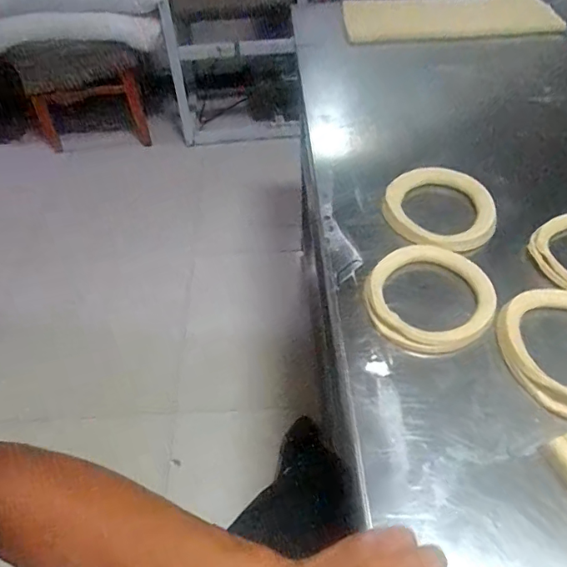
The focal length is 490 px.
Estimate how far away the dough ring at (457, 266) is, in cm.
51.1
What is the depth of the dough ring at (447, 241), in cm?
61.4
